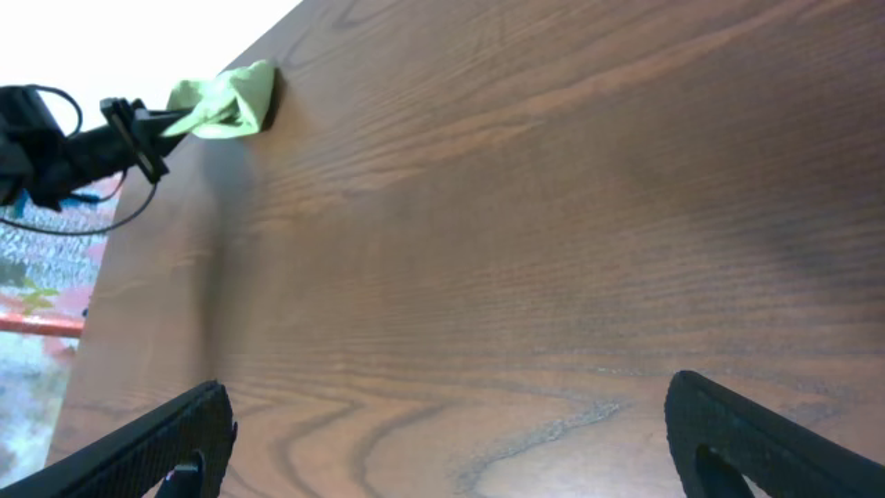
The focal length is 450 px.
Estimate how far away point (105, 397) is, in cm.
66.8
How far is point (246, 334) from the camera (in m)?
0.460
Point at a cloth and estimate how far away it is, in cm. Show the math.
Pixel: (228, 98)
Edges: (218, 75), (218, 137)
Size in the image = 137 - 75 = 62 px
True size ≈ 7.6 cm
Depth = focal length × true size / size in the image = 450 × 7.6 / 62 = 55.2 cm
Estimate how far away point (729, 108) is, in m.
0.227
